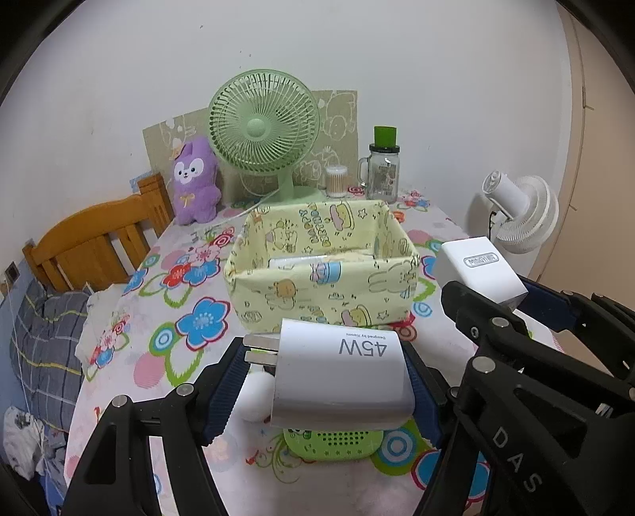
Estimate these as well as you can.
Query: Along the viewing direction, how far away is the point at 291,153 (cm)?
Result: 41.3 cm
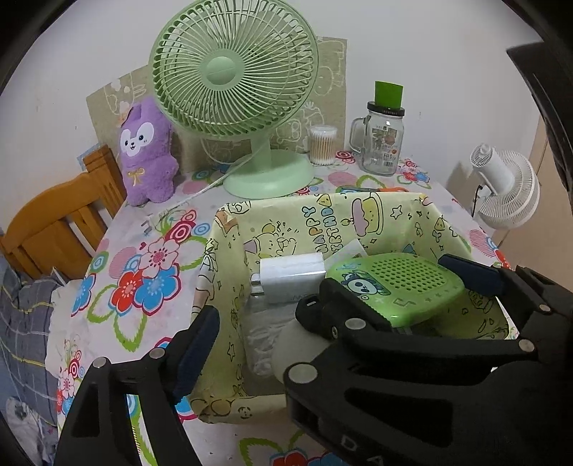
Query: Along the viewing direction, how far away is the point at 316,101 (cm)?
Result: 40.6 cm
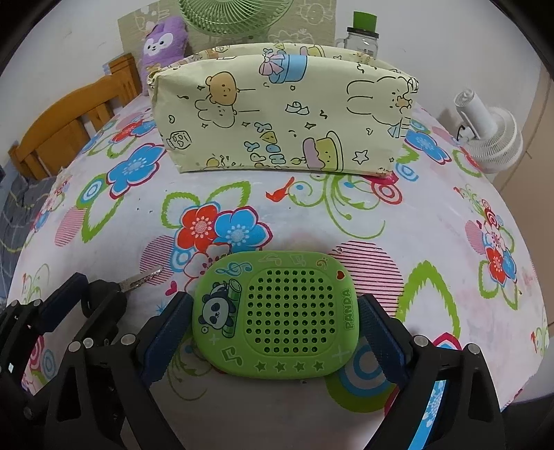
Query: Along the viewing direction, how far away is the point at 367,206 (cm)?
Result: 15.7 cm
